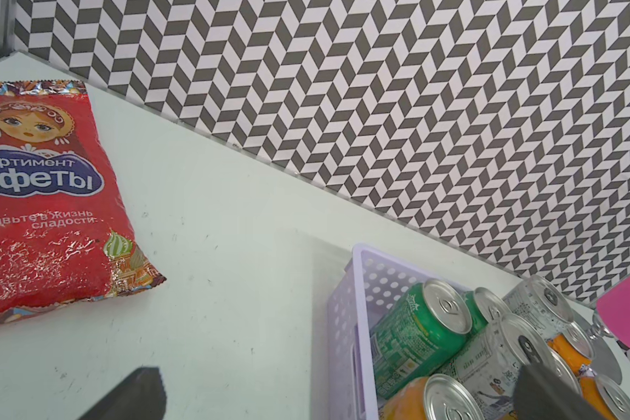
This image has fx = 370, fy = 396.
So is the basket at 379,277 left of the fingers, or right of them? Use a full sentence. With the gripper as reference, the basket sits to the right.
With respect to the gripper, is the green can at 419,332 located on the left or on the right? Use a full sentence. To line up with the green can at 419,332, the gripper must shift right.
how far is the silver can at 537,300 away from the gripper tips
Use a full sentence. Measured from the fingertips, the silver can at 537,300 is 36.5 centimeters away.
How far off is the green can at 419,332 from whoever took this picture? Use a full sentence. The green can at 419,332 sits 32.3 centimeters from the camera.
